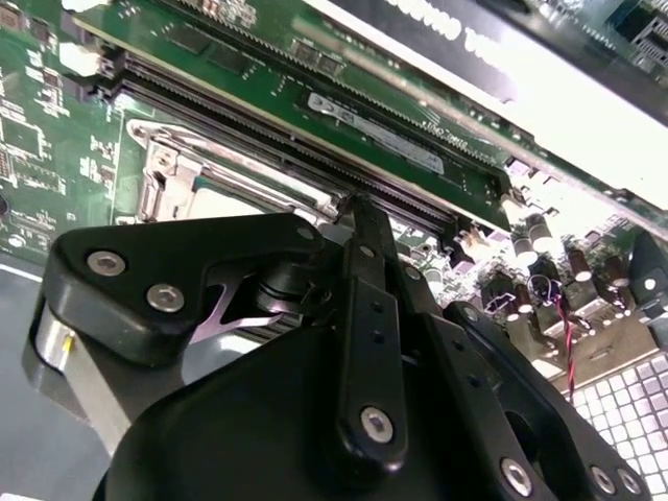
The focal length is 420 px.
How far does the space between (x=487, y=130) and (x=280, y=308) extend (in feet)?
0.227

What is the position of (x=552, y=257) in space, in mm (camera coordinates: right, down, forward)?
(96, 4, 180)

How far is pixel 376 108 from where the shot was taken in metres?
0.141

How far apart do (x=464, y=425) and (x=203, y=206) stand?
135mm

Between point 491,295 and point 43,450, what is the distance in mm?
215

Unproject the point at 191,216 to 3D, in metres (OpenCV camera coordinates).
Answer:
(-0.061, -0.013, 0.178)

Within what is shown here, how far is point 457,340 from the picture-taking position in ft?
0.313

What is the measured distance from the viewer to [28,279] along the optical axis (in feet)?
0.738

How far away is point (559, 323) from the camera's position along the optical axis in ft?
0.608

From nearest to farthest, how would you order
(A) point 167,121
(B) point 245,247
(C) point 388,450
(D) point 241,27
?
1. (C) point 388,450
2. (B) point 245,247
3. (D) point 241,27
4. (A) point 167,121

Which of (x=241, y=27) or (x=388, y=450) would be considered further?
(x=241, y=27)

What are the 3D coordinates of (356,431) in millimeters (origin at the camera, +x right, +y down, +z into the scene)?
(4, 27, 61)

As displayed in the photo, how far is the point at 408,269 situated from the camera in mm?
128

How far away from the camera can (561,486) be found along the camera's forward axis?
81 mm

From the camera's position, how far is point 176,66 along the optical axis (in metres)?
0.106

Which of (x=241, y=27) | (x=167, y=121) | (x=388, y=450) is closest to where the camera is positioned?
(x=388, y=450)

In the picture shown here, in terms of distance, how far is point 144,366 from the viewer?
7.3cm

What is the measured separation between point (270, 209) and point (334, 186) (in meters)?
0.029

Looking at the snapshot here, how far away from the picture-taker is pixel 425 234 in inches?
7.04

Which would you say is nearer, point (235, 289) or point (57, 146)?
point (235, 289)

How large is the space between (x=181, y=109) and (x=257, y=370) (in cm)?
10.9

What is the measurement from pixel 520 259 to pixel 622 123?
115mm

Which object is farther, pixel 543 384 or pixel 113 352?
pixel 543 384
